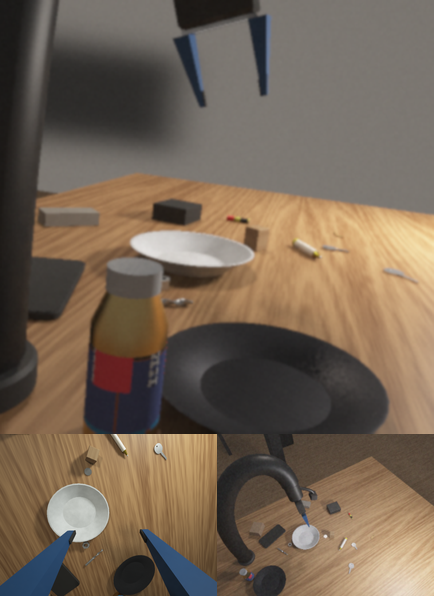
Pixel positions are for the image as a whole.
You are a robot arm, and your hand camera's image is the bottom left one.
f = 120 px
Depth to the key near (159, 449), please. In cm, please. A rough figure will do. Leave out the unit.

35

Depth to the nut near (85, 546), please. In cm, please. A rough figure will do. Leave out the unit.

35

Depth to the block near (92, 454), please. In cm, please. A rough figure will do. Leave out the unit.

27

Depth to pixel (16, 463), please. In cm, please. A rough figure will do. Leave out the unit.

26

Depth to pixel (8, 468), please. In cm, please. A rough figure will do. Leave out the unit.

26

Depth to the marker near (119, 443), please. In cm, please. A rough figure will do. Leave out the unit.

30

